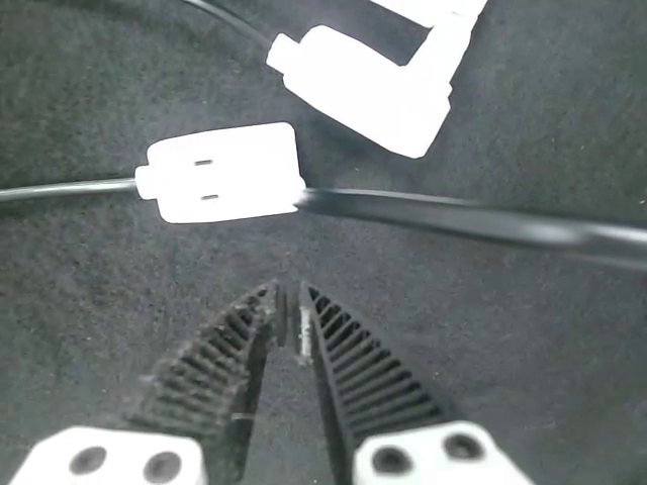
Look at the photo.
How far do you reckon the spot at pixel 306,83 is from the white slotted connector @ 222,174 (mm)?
I'd say 40 millimetres.

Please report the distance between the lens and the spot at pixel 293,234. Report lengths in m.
I'd say 0.178 metres.

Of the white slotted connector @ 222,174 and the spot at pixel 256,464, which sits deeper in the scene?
Probably the spot at pixel 256,464.

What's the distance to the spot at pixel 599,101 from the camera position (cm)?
Its depth is about 16.3 centimetres.

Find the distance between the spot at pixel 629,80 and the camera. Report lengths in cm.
16.1 centimetres from the camera.

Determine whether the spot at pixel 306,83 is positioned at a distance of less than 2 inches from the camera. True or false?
False

